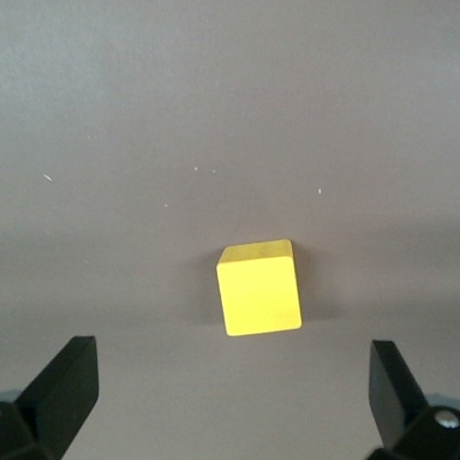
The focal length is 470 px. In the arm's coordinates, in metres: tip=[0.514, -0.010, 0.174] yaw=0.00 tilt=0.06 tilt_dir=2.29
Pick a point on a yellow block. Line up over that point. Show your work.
Yellow block: pixel (256, 273)
Spot straight below the gripper: (257, 261)
Offset right in the picture ≈ 0.000 m
Offset up in the picture ≈ -0.007 m
Picture right, in the arm's axes = (cos(yaw), sin(yaw)) = (cos(0.00), sin(0.00)) = (1.000, 0.000)
Picture up, in the arm's axes = (-sin(yaw), cos(yaw)) = (0.000, 1.000)
Move = offset right × picture right + offset up × picture up = 0.000 × (1.000, 0.000) + (-0.007) × (0.000, 1.000) = (0.000, -0.007) m
Target = tip + move = (0.514, -0.010) + (0.000, -0.007) = (0.514, -0.017) m
Distance to move = √(0.000² + (-0.007)²) = 0.007 m
Lined up before the move (within 0.02 m)? 0.007 < 0.02, so yes
